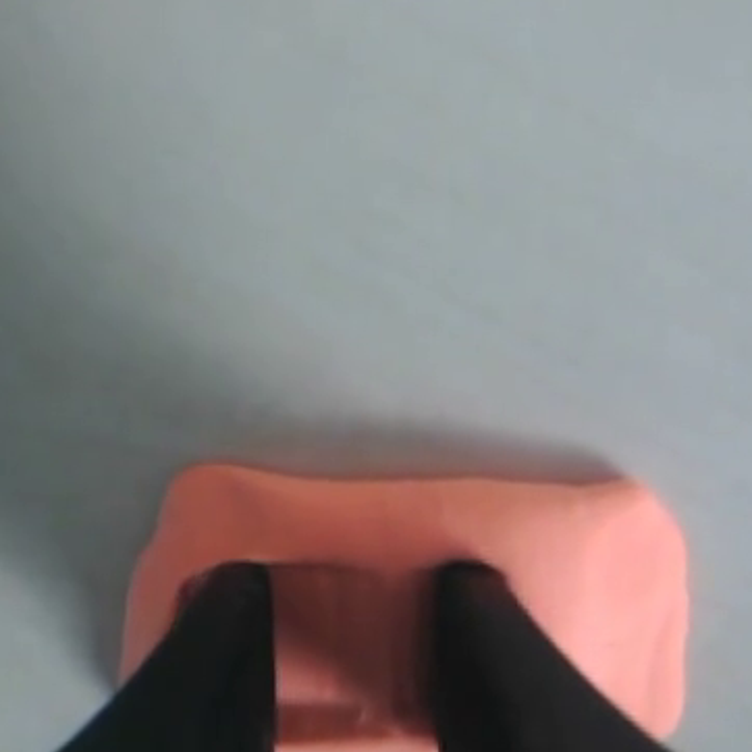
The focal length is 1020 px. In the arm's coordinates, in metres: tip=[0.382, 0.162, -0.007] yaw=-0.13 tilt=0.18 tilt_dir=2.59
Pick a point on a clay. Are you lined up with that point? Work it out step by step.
Clay: at (578, 559)
Going straight down, the gripper lands at: (359, 639)
Gap right in the picture ≈ 0.025 m
Gap up in the picture ≈ 0.012 m
Picture right, in the arm's axes = (cos(yaw), sin(yaw)) = (cos(-0.13), sin(-0.13)) = (0.992, -0.130)
Picture up, in the arm's axes = (-sin(yaw), cos(yaw)) = (0.130, 0.992)
Move = gap right · picture right + gap up · picture up = 0.025 · (0.992, -0.130) + 0.012 · (0.130, 0.992) = (0.026, 0.009) m
New position = tip + move = (0.382, 0.162) + (0.026, 0.009) = (0.408, 0.171) m
Length of the move = √(0.026² + 0.009²) = 0.028 m
Lined up (within 0.02 m)? 0.028 ≥ 0.02, so no
